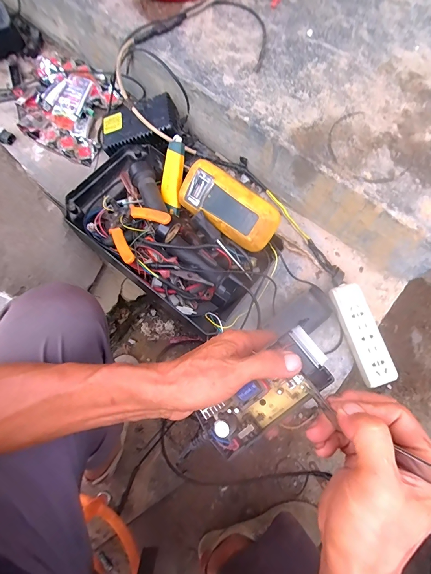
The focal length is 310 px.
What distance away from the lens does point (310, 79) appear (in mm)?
577

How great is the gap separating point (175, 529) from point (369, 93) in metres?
0.984

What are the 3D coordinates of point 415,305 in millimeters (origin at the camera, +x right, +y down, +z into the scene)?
(552, 50, 841)

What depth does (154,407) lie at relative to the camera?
11.06 inches

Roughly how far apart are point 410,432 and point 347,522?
7.7 cm

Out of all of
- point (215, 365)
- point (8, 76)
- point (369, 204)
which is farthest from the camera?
point (8, 76)

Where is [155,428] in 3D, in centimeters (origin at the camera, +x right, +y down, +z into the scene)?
(-14.1, 33.7, 72.3)

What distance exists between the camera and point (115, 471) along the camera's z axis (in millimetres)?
702

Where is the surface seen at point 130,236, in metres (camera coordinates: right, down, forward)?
(-0.149, -0.089, 0.536)

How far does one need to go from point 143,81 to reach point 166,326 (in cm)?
56.4

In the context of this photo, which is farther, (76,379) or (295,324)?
(295,324)

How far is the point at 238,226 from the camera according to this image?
0.498 meters

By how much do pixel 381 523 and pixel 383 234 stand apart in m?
0.466

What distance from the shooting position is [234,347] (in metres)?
0.295

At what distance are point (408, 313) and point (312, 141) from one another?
22.49 inches

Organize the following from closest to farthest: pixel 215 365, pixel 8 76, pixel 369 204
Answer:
pixel 215 365 < pixel 369 204 < pixel 8 76

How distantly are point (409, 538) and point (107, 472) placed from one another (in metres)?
0.620

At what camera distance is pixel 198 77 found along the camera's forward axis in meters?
0.572

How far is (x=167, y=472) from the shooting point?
2.291 feet

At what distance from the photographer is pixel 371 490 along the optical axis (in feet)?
0.613

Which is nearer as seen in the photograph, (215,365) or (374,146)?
(215,365)

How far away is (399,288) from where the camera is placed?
1.934 feet

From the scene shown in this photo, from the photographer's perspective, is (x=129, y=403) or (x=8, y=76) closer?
(x=129, y=403)
